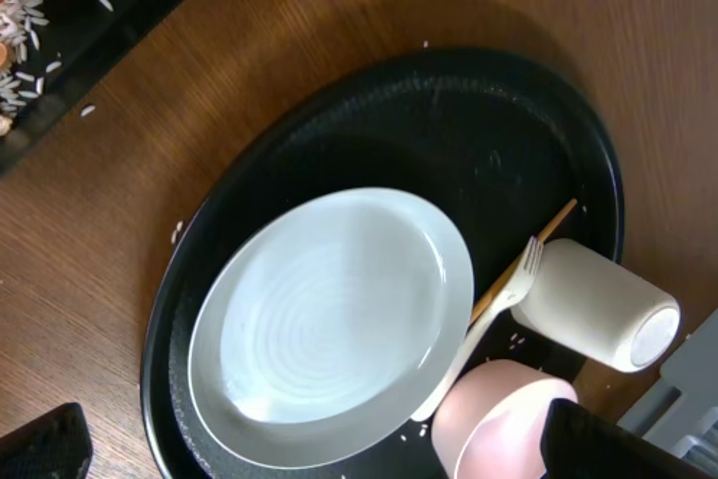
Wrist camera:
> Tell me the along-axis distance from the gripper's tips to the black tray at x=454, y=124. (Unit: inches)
8.3 in
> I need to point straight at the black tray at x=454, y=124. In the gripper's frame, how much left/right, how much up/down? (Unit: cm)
right 7.9 cm and up 2.3 cm
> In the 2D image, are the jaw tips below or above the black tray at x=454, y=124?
below
